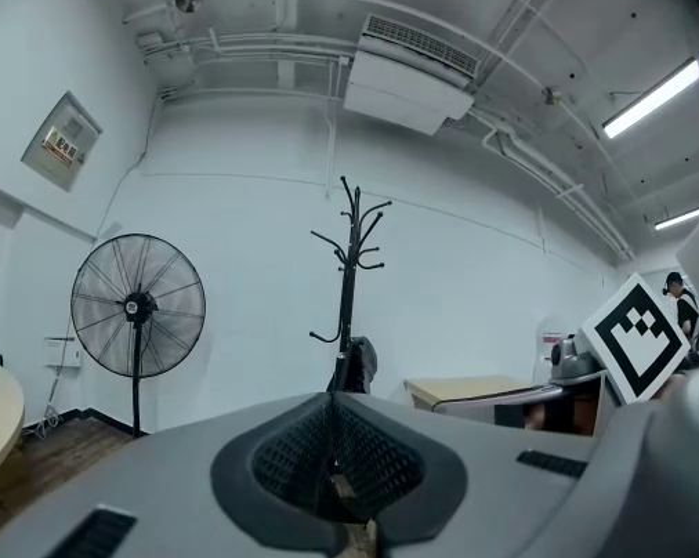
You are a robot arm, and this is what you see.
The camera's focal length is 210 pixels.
* **true distance the spot at (227,170) to the spot at (480,270):** 8.0ft
* **the spot at (449,383) depth (from camera):** 4.6ft
* **estimated depth of the spot at (227,170):** 4.9ft
* **the spot at (480,270) or the spot at (366,326) nearer camera:** the spot at (366,326)
* **depth of the spot at (509,242):** 6.8ft
* **the spot at (142,223) distance from viewpoint:** 4.1ft
